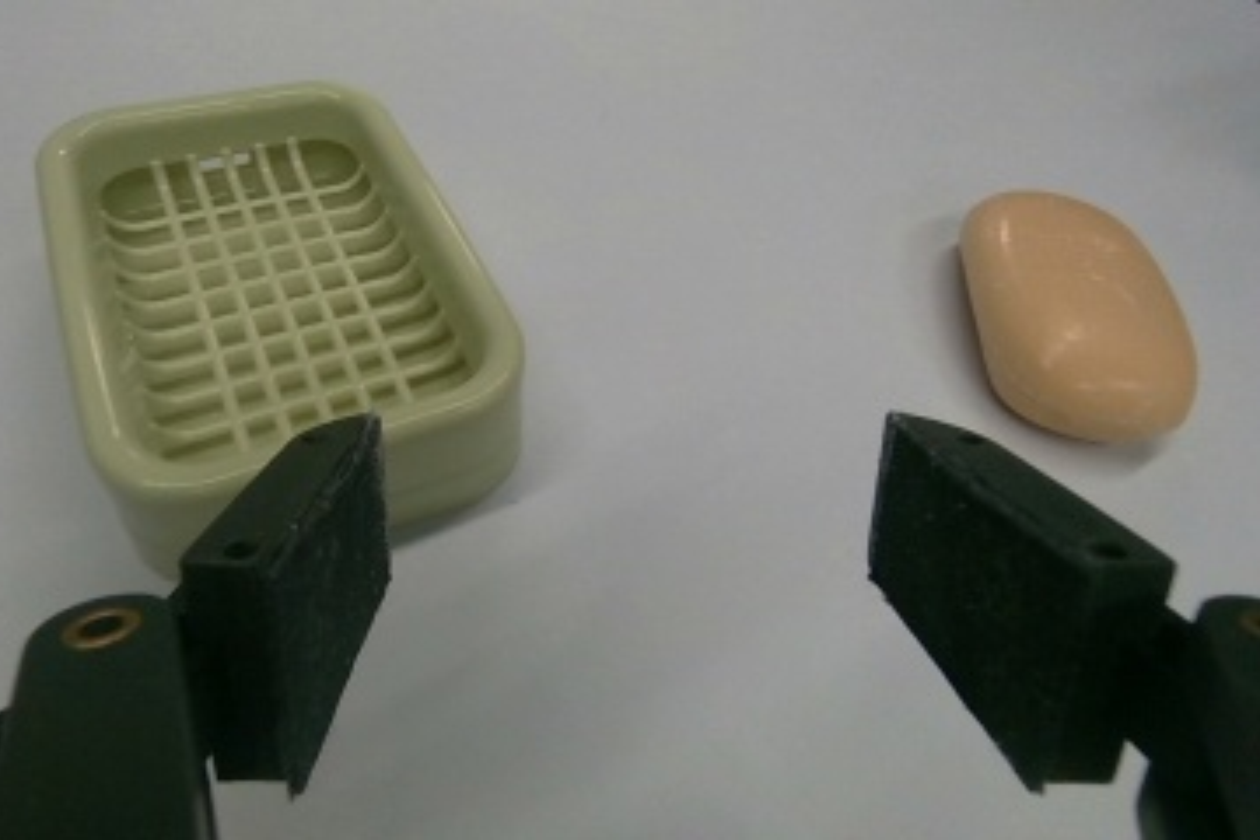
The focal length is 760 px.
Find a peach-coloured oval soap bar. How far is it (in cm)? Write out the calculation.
Position in the image: (1083, 327)
Edge pixels: (982, 337), (1170, 293)
Apparent size = sqrt((1170 - 982)^2 + (337 - 293)^2) = 193 px
Physical size ≈ 5.2 cm
Depth = focal length * physical size / apparent size = 760 * 5.2 / 193 = 20.5 cm
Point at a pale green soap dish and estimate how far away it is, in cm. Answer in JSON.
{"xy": [285, 306], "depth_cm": 17.6}
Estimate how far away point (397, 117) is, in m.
0.255
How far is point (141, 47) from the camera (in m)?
0.263
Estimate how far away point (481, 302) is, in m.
0.163
